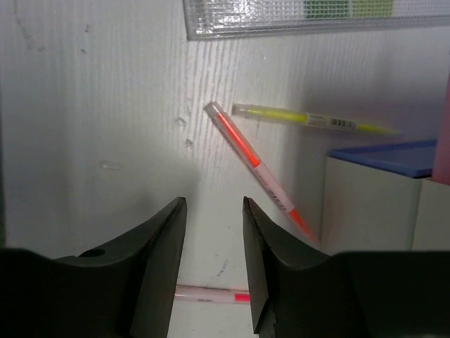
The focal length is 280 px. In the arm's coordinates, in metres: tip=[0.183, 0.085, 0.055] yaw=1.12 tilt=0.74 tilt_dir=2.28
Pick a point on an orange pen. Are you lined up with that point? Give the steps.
Orange pen: at (216, 113)
Spot straight below the gripper: (194, 183)
Gap right in the picture ≈ 0.015 m
Gap up in the picture ≈ 0.047 m
Picture right, in the arm's axes = (cos(yaw), sin(yaw)) = (cos(1.12), sin(1.12)) = (0.436, 0.900)
Picture up, in the arm's axes = (-sin(yaw), cos(yaw)) = (-0.900, 0.436)
Move = gap right · picture right + gap up · picture up = 0.015 · (0.436, 0.900) + 0.047 · (-0.900, 0.436) = (-0.036, 0.034) m
New position = tip + move = (0.183, 0.085) + (-0.036, 0.034) = (0.147, 0.119) m
Length of the move = √((-0.036)² + 0.034²) = 0.050 m
Lined up (within 0.02 m)? 0.050 ≥ 0.02, so no
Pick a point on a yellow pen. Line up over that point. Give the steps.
Yellow pen: at (255, 112)
Spot straight below the gripper: (194, 183)
Gap right in the picture ≈ 0.044 m
Gap up in the picture ≈ 0.048 m
Picture right, in the arm's axes = (cos(yaw), sin(yaw)) = (cos(1.12), sin(1.12)) = (0.436, 0.900)
Picture up, in the arm's axes = (-sin(yaw), cos(yaw)) = (-0.900, 0.436)
Move = gap right · picture right + gap up · picture up = 0.044 · (0.436, 0.900) + 0.048 · (-0.900, 0.436) = (-0.024, 0.061) m
New position = tip + move = (0.183, 0.085) + (-0.024, 0.061) = (0.159, 0.146) m
Length of the move = √((-0.024)² + 0.061²) = 0.066 m
Lined up before moving (within 0.02 m)? 0.066 ≥ 0.02, so no
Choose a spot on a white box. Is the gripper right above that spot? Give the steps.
White box: at (369, 214)
Spot straight below the gripper: (194, 183)
Gap right in the picture ≈ 0.112 m
Gap up in the picture ≈ -0.019 m
Picture right, in the arm's axes = (cos(yaw), sin(yaw)) = (cos(1.12), sin(1.12)) = (0.436, 0.900)
Picture up, in the arm's axes = (-sin(yaw), cos(yaw)) = (-0.900, 0.436)
Move = gap right · picture right + gap up · picture up = 0.112 · (0.436, 0.900) + (-0.019) · (-0.900, 0.436) = (0.066, 0.093) m
New position = tip + move = (0.183, 0.085) + (0.066, 0.093) = (0.249, 0.178) m
Length of the move = √(0.066² + 0.093²) = 0.114 m
Lined up (within 0.02 m)? 0.114 ≥ 0.02, so no
